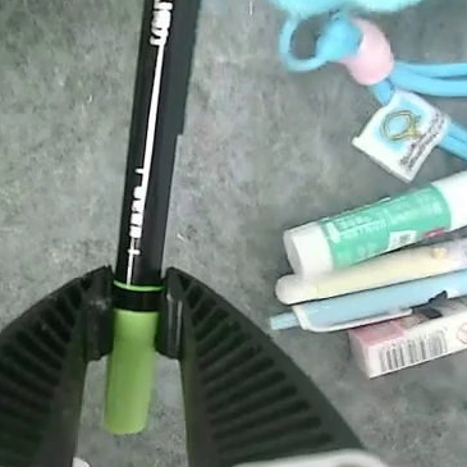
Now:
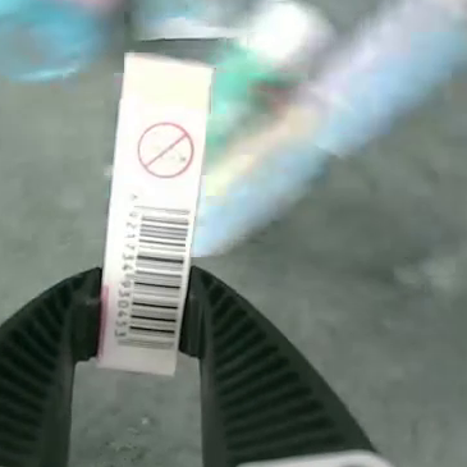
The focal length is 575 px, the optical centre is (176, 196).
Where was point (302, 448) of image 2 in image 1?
on the gripper
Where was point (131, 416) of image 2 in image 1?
[183, 419]
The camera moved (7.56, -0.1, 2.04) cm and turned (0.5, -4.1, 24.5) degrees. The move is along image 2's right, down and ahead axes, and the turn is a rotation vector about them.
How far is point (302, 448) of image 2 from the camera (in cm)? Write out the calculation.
In image 1: it moves with the camera, so can't triangulate
Depth ~ 8.2 cm
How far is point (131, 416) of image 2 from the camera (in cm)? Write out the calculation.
In image 1: (183, 419)
Lens distortion: small
Without the rotation = (183, 419) rotated by (-0.5, 4.1, -24.5) degrees = (317, 395)
Disparity in x = 317 - 131 = 186 px
Pixels from centre = 317 - 176 = 141 px
Depth = (focal length * move right - pixels from centre * move ahead) / disparity = (575 * 7.56 - 141 * 2.04) / 186 = (4347 - 287.64) / 186 = 4059.36 / 186 = 21.8 cm
